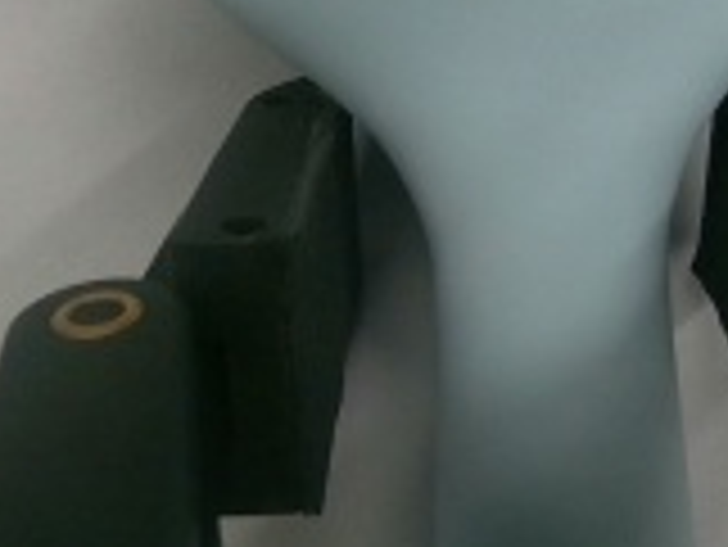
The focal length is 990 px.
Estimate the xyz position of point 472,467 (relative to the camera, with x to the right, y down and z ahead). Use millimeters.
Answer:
(10, 17, 84)

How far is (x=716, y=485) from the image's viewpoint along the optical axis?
0.108m

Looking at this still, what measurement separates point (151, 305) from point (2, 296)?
0.142 ft

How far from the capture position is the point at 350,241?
0.095 metres

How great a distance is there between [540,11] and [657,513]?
0.043m

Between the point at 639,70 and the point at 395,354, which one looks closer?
the point at 639,70

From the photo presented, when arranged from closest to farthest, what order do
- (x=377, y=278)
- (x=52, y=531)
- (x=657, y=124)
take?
(x=52, y=531) → (x=657, y=124) → (x=377, y=278)

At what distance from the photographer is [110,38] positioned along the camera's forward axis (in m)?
0.109

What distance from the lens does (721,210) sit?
0.301 ft

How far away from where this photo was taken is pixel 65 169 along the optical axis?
0.109 m

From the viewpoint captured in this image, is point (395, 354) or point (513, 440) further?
point (395, 354)

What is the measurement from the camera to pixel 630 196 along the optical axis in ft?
0.259

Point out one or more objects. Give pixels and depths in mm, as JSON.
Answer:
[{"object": "hairbrush", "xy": [544, 15], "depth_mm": 74}]

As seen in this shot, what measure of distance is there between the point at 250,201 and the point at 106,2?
0.042 m

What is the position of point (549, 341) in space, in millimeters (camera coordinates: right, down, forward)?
(16, 6, 81)

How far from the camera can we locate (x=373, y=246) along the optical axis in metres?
0.106

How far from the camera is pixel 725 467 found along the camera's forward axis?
10.8cm
